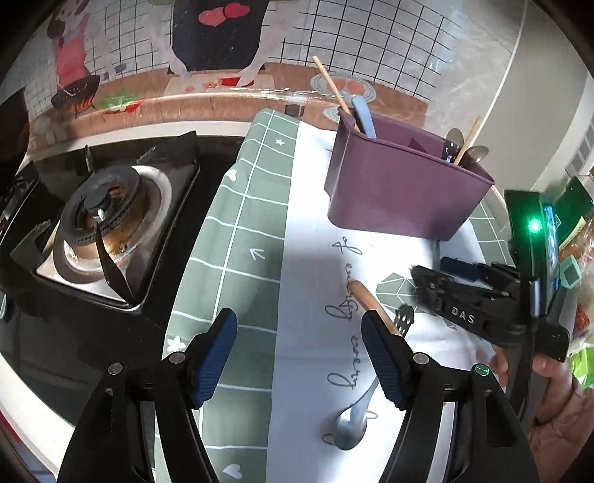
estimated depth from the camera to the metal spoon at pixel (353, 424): 0.136 m
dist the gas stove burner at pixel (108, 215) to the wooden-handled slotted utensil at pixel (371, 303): 0.270 m
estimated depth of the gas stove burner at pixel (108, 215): 0.168 m
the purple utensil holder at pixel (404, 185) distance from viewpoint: 0.193 m
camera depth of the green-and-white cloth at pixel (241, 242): 0.206 m
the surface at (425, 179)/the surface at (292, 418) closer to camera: The surface at (292, 418)
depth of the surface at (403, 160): 0.172 m
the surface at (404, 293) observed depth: 0.212 m
